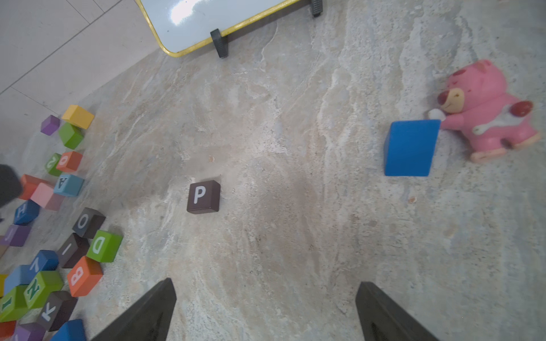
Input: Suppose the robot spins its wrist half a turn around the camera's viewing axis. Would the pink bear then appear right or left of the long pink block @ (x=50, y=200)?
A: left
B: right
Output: A
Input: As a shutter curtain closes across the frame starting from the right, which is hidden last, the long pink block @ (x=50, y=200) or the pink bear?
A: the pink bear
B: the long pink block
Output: B
